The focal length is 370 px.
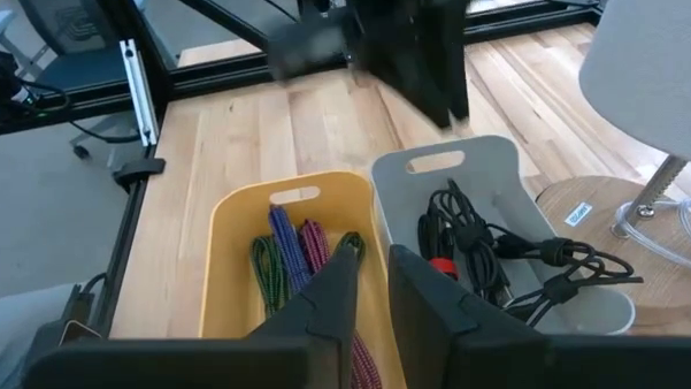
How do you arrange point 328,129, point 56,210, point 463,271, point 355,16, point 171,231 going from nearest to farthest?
1. point 355,16
2. point 463,271
3. point 171,231
4. point 328,129
5. point 56,210

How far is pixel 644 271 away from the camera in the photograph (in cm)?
30.1

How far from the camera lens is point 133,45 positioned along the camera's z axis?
0.541 meters

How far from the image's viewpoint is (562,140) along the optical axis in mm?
454

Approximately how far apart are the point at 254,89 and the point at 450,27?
0.451 meters

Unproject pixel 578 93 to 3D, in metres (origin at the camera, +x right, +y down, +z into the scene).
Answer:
(0.320, -0.138, 0.513)

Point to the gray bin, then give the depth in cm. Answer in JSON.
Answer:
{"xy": [398, 206], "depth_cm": 39.5}

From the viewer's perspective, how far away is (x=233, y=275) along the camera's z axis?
0.328 meters

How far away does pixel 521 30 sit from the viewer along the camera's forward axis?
2.086 feet

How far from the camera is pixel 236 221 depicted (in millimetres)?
349

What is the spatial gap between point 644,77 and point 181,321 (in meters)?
0.391

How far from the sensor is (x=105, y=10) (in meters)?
0.502

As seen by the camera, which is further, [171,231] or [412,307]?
[171,231]

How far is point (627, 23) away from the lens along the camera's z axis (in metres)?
0.195

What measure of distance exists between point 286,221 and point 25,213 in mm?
1986

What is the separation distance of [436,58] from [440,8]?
0.092 ft

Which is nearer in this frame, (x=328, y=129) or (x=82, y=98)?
(x=328, y=129)

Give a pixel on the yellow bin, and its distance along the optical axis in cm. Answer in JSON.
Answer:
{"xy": [232, 234], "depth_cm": 34.5}

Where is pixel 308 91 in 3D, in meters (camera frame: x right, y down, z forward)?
(-0.059, -0.163, 0.591)

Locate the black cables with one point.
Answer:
(480,246)
